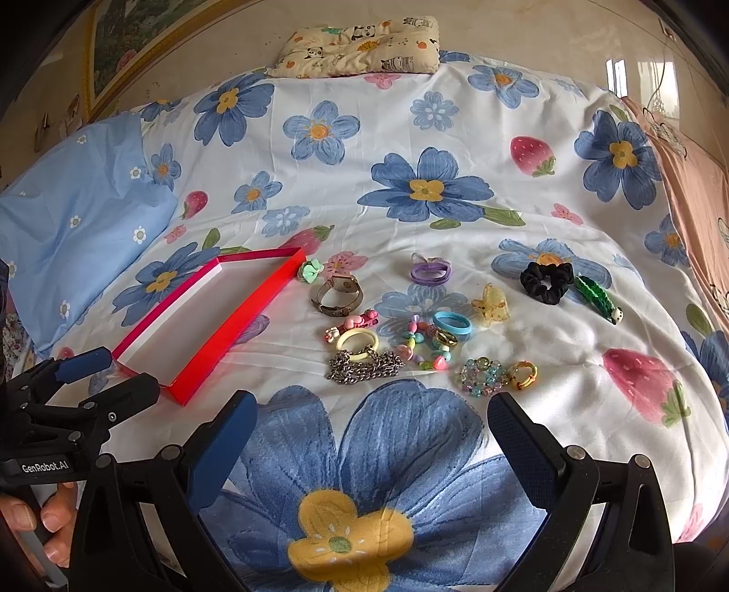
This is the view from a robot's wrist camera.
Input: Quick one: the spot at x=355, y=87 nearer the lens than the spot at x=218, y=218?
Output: yes
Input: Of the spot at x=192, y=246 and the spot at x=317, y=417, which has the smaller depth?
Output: the spot at x=317, y=417
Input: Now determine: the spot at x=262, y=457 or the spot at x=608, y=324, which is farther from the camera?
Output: the spot at x=608, y=324
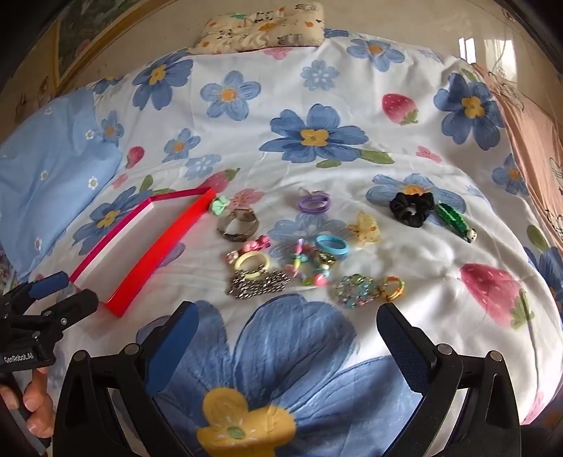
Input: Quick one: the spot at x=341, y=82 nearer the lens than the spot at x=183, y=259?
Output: no
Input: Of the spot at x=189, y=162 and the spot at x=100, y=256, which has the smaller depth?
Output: the spot at x=100, y=256
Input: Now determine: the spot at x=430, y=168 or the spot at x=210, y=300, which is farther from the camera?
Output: the spot at x=430, y=168
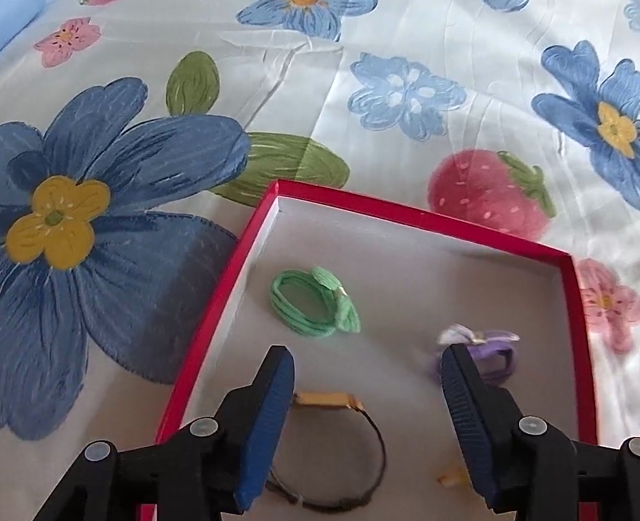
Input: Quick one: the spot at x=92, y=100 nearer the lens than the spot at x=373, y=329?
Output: no
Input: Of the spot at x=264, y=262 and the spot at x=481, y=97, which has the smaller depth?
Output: the spot at x=264, y=262
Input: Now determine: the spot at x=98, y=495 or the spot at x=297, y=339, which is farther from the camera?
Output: the spot at x=297, y=339
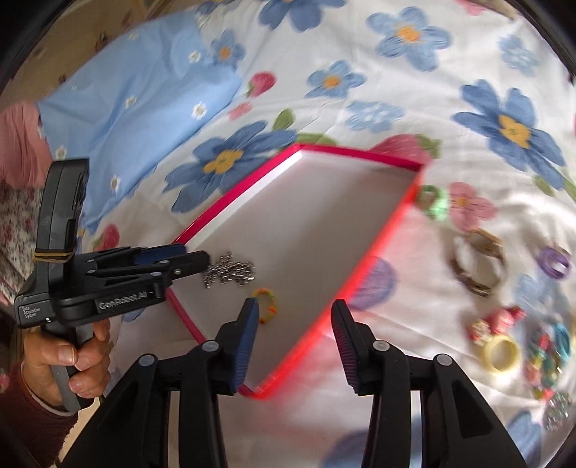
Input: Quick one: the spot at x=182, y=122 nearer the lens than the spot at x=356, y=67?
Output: no
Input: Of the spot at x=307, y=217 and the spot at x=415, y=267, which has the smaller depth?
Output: the spot at x=415, y=267
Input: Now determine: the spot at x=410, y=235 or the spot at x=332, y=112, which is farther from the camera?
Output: the spot at x=332, y=112
